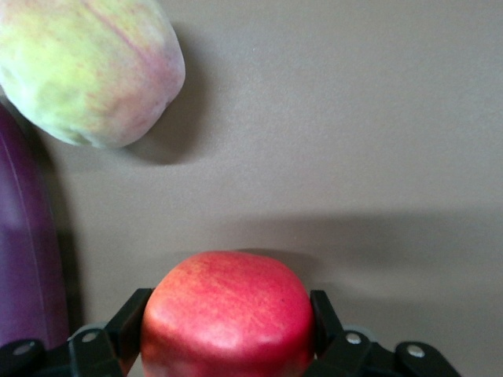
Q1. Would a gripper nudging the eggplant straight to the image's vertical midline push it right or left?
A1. right

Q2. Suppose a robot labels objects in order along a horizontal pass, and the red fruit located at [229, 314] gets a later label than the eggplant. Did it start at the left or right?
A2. left

